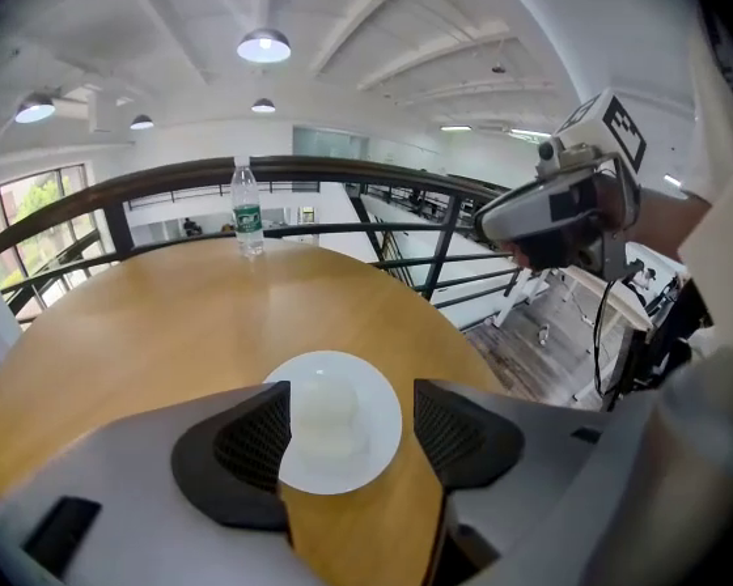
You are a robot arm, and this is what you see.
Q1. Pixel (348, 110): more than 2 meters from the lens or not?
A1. yep

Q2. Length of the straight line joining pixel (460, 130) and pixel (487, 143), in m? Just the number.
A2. 1.11

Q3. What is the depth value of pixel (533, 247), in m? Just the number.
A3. 0.15

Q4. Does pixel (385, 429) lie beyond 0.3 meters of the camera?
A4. nope

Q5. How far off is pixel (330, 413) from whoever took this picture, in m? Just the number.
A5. 0.19

